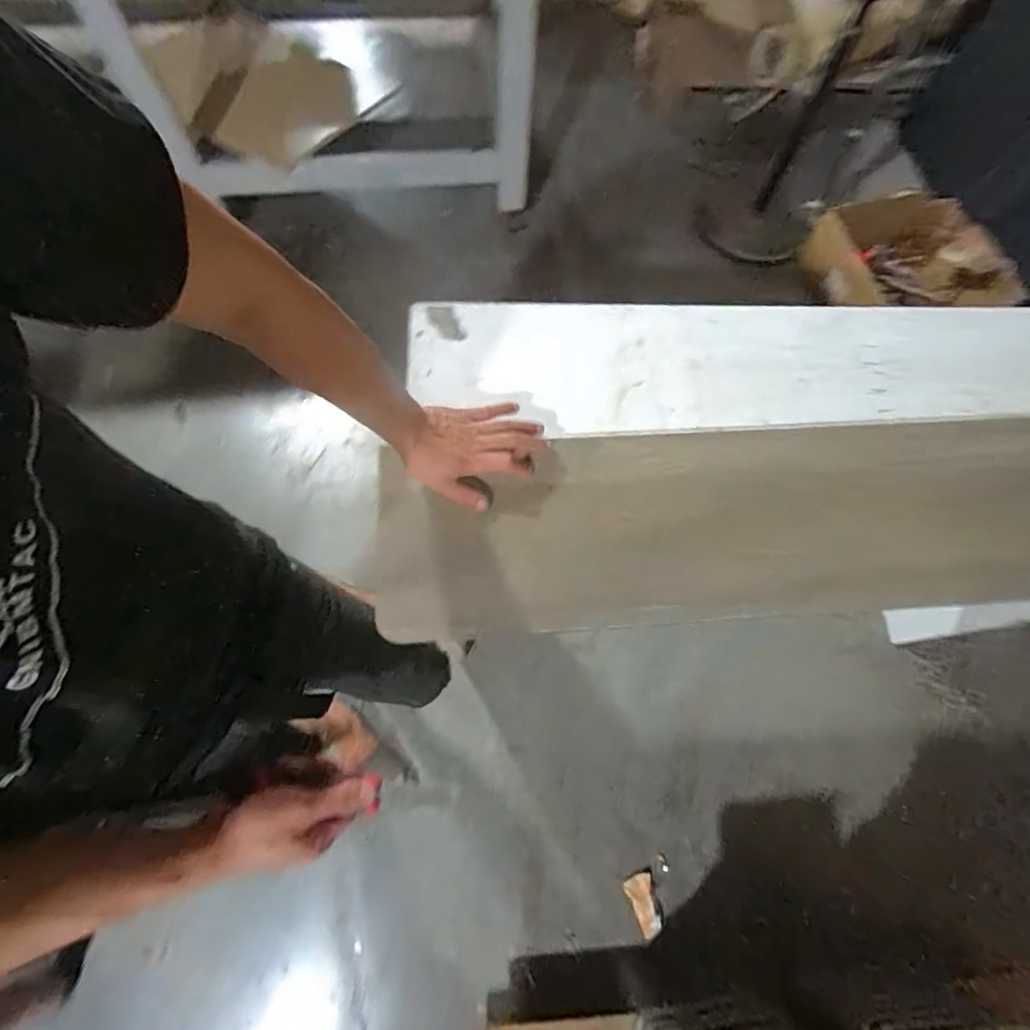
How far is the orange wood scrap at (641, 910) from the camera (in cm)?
114.8
